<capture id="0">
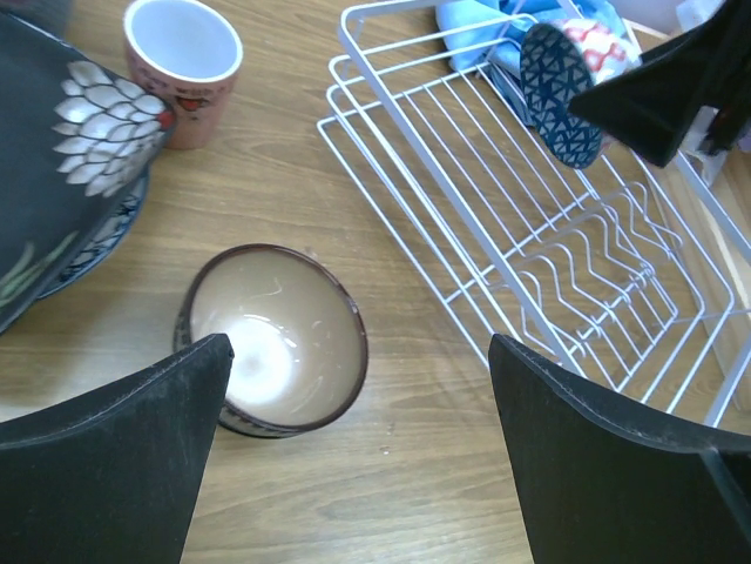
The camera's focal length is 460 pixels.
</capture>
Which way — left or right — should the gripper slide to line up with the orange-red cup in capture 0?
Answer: left
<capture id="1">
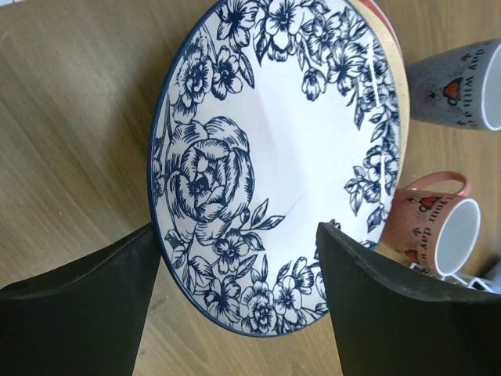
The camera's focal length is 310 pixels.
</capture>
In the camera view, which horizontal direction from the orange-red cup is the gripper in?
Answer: left
